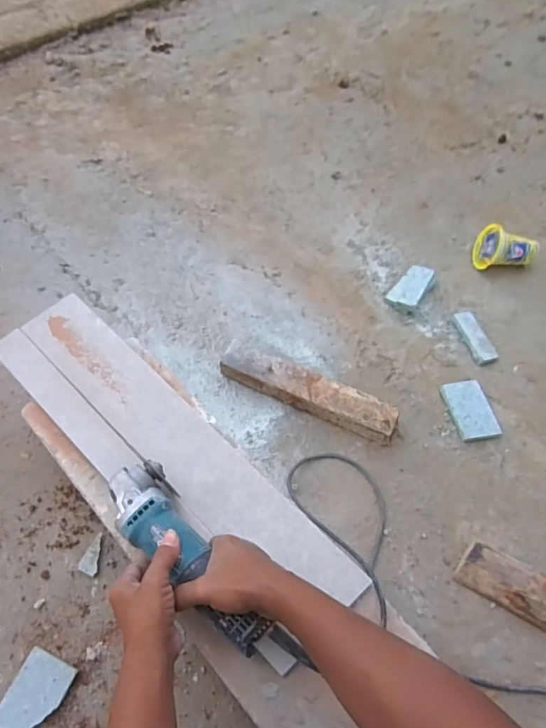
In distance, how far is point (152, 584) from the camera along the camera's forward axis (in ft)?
1.409

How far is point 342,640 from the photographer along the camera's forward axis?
1.161 ft

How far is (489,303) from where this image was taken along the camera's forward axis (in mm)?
945

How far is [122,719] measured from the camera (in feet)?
1.084

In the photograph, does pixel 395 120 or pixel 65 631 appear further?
pixel 395 120

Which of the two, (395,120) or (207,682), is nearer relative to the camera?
(207,682)

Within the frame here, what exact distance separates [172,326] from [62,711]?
62.0cm

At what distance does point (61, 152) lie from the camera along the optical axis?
1.164 m

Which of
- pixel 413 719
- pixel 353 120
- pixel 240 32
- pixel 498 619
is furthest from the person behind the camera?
pixel 240 32

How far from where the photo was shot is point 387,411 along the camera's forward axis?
2.494ft

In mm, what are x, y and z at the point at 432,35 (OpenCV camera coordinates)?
(392, -801, 1506)

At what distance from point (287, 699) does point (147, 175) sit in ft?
3.400

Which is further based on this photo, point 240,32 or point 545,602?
point 240,32

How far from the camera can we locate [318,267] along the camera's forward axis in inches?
38.84

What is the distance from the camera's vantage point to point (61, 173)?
1122mm

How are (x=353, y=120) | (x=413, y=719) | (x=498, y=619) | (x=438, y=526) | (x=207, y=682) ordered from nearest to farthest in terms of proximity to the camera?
(x=413, y=719) < (x=207, y=682) < (x=498, y=619) < (x=438, y=526) < (x=353, y=120)

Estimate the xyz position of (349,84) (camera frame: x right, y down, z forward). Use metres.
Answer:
(0.168, -0.632, 1.354)

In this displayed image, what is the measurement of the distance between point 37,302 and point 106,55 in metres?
0.807

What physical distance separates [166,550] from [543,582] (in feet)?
1.556

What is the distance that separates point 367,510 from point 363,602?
0.177 meters

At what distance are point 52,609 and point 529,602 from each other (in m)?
0.627

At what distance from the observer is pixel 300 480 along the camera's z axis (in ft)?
2.372

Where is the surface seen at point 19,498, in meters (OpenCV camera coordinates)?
(-0.389, 0.208, 0.698)
